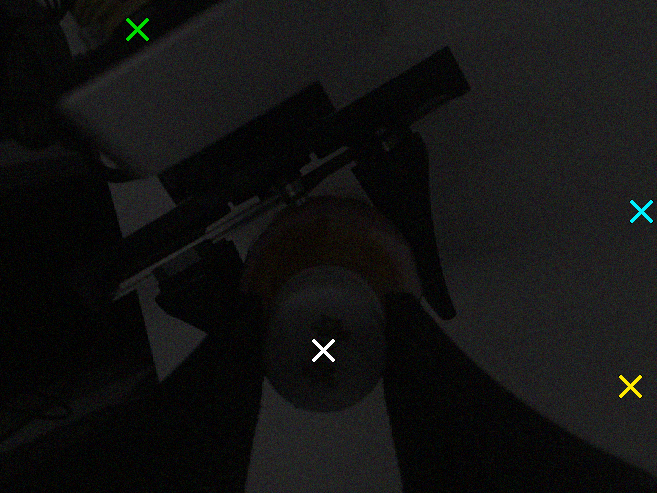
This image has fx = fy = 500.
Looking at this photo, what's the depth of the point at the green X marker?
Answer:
10.1 cm
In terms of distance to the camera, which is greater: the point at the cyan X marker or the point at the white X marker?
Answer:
the point at the cyan X marker
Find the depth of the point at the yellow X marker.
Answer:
33.3 cm
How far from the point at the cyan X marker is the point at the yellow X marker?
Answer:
11.5 cm
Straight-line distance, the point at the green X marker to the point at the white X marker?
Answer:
7.8 cm
